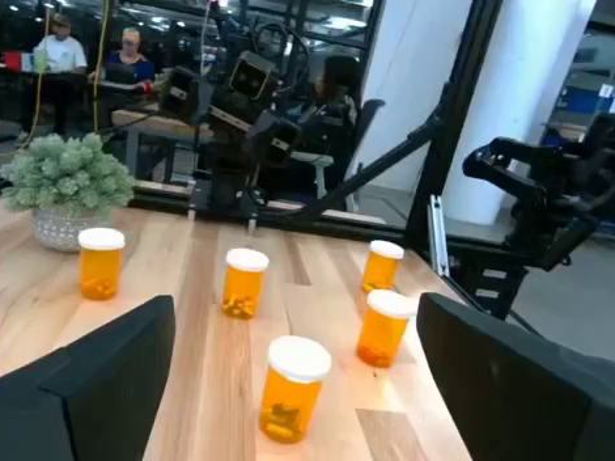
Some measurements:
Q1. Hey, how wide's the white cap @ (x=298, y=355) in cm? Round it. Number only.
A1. 4

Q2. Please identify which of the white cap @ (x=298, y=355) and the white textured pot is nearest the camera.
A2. white cap

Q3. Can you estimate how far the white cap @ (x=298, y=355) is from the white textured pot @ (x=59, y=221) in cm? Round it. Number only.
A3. 35

